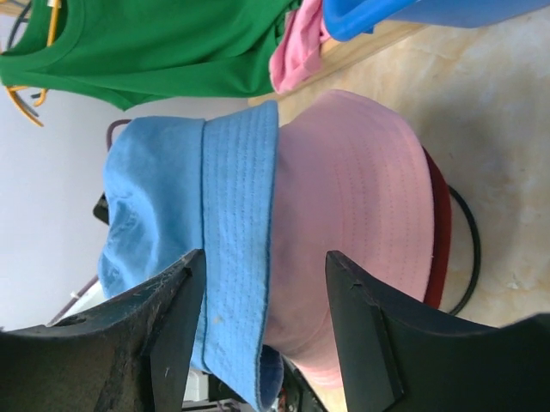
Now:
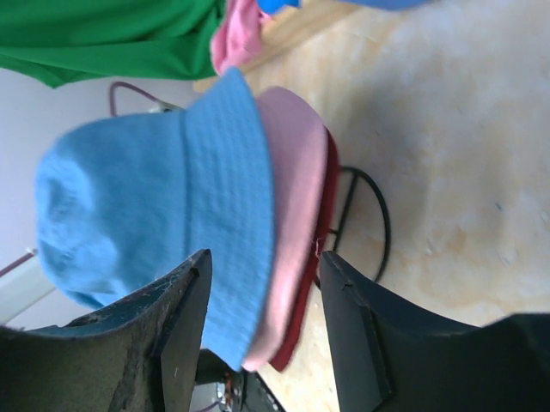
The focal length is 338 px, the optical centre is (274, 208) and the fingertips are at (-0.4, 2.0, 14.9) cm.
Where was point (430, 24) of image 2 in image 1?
[515, 40]
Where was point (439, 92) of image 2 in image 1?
[527, 113]
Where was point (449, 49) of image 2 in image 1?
[537, 67]
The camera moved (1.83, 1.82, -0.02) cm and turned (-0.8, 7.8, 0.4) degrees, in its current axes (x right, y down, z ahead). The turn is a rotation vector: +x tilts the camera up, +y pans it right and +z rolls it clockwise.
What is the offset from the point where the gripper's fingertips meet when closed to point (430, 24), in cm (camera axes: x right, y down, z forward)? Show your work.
Same point in image 1: (515, 40)
Lens distortion: small
With the camera's turn undone = (515, 40) rotated by (0.8, -7.8, -0.4) degrees = (452, 47)
Shift in y = 47 - 24 = 23 px
Pixels from centre = 47 - 208 = -161 px
Depth = (focal length * move down - pixels from centre * move ahead) / shift = (338 * 1.82 - (-161) * (-0.02)) / 23 = (615.16 - 3.22) / 23 = 611.94 / 23 = 26.6 cm
Right of the camera: about 12.5 cm
Down from the camera: about -14.8 cm
From the fingertips = (right, down, depth) - fingertips = (12.5, -14.8, 26.6) - (-0.4, 2.0, 14.9) = (12.9, -16.8, 11.7) cm
Would closing now pinch that exact spot? no
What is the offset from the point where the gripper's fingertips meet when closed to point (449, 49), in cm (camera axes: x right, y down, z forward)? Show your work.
Same point in image 1: (537, 67)
Lens distortion: small
With the camera's turn undone = (537, 67) rotated by (0.8, -7.8, -0.4) degrees = (470, 73)
Shift in y = 73 - 49 = 24 px
Pixels from centre = 73 - 208 = -135 px
Depth = (focal length * move down - pixels from centre * move ahead) / shift = (338 * 1.82 - (-135) * (-0.02)) / 24 = (615.16 - 2.7) / 24 = 612.46 / 24 = 25.5 cm
Right of the camera: about 13.3 cm
Down from the camera: about -12.2 cm
From the fingertips = (right, down, depth) - fingertips = (13.3, -12.2, 25.5) - (-0.4, 2.0, 14.9) = (13.7, -14.2, 10.6) cm
Would closing now pinch that exact spot? no
